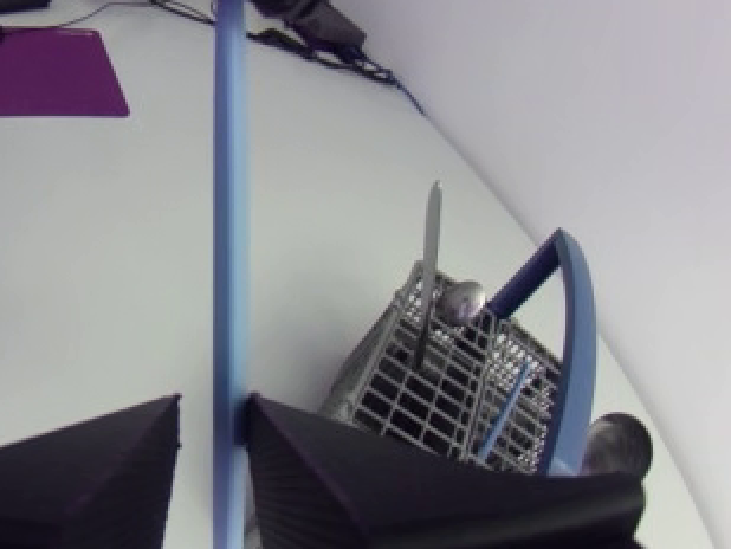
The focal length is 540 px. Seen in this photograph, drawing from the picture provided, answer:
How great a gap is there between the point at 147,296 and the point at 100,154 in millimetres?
192

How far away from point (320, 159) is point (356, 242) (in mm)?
151

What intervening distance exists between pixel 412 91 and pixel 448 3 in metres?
0.186

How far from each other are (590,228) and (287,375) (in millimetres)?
537

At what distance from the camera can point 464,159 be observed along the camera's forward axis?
0.916 meters

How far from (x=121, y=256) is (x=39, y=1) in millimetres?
546

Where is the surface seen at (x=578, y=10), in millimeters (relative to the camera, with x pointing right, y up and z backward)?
(348, 384, -705)

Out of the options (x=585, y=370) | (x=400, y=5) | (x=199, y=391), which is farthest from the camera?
(x=400, y=5)

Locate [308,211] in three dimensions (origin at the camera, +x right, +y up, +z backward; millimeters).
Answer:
(-62, 69, -590)

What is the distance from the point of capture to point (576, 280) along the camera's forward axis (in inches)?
10.88

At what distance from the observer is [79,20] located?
0.673 meters

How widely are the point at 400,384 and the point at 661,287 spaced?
54.0cm

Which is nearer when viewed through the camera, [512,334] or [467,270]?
[512,334]

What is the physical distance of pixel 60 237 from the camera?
398mm

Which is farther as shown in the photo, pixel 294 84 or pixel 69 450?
pixel 294 84

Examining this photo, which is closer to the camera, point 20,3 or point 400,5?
point 20,3

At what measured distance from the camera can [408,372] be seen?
314mm

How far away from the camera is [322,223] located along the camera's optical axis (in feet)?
1.915

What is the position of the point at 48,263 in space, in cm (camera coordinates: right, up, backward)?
(-25.1, 0.8, -37.6)

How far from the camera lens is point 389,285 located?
56.7cm

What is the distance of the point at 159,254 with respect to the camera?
44.2 cm

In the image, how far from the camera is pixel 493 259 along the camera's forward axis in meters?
0.716

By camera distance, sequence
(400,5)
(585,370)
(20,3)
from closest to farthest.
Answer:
1. (585,370)
2. (20,3)
3. (400,5)
